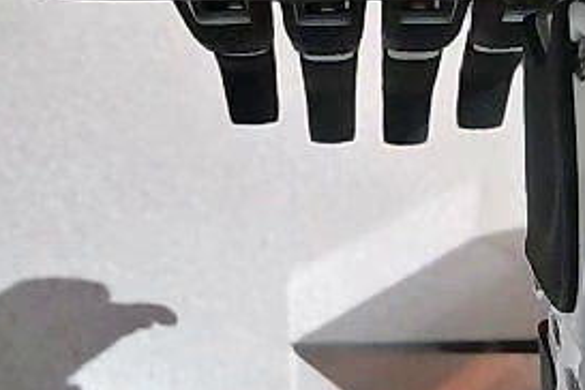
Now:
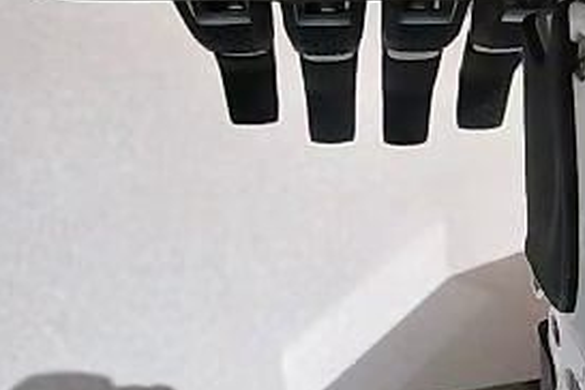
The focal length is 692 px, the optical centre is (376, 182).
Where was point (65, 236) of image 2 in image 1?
[88, 111]
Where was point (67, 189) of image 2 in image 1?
[99, 64]
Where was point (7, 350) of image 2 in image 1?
[10, 214]
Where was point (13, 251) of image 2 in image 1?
[33, 116]
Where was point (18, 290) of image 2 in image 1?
[31, 156]
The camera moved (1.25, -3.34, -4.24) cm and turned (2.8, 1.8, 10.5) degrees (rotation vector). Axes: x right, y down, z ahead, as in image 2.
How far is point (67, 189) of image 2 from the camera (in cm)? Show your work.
Same point in image 1: (99, 64)
Lens distortion: small
Corrected for the turn = (99, 64) rotated by (-2.8, -1.8, -10.5) degrees = (61, 152)
Disparity in y = 152 - 189 = -37 px
Pixels from centre = 152 - 182 = -30 px
Depth = (focal length · move down - pixels from centre · move ahead) / disparity = (692 · (-3.34) - (-30) · (-4.24)) / (-37) = (-2311.28 - 127.2) / (-37) = -2438.48 / (-37) = 65.9 cm
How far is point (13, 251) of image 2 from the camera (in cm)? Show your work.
Same point in image 1: (33, 116)
Lens distortion: small
Corrected for the turn = (33, 116) rotated by (-2.8, -1.8, -10.5) degrees = (3, 215)
Disparity in y = 215 - 251 = -36 px
Pixels from centre = 215 - 182 = 33 px
Depth = (focal length · move down - pixels from centre · move ahead) / disparity = (692 · (-3.34) - 33 · (-4.24)) / (-36) = (-2311.28 - (-139.92)) / (-36) = -2171.36 / (-36) = 60.3 cm
